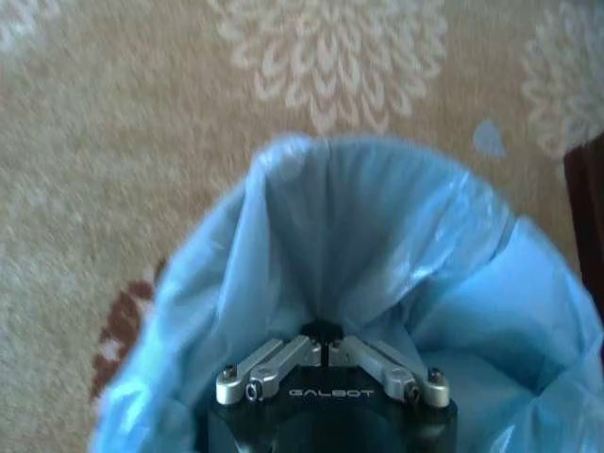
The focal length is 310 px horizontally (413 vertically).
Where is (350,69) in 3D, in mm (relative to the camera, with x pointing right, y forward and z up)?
(73, 512, 201)

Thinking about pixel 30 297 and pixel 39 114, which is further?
pixel 39 114

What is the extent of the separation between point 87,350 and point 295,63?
410 mm

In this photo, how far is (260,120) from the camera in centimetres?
45.8

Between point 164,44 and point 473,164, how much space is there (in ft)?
1.673

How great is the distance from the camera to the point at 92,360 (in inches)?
13.48

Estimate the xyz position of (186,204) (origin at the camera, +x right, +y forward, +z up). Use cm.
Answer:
(-16.0, 40.7, 2.5)

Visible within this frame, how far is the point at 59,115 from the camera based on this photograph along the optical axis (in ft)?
1.325

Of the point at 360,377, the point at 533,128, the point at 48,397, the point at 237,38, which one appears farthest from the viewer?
the point at 533,128

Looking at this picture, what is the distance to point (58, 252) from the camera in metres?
0.363

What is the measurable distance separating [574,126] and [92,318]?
81.3 cm

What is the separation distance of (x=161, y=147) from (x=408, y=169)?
0.367 meters

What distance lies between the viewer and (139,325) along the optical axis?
36.2cm

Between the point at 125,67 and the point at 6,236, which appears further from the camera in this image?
the point at 125,67

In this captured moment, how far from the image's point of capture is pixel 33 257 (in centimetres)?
35.7

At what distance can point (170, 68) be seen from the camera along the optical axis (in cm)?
45.1

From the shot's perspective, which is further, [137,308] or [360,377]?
[137,308]

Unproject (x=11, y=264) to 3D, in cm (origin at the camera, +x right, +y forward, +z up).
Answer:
(-33.9, 35.0, -3.0)

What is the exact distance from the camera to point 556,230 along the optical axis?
50.9 cm

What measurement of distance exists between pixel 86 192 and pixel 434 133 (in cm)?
51.6

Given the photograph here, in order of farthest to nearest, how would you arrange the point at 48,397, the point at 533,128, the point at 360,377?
1. the point at 533,128
2. the point at 48,397
3. the point at 360,377

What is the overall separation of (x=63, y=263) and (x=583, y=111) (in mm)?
874

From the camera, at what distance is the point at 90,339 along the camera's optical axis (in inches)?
13.68
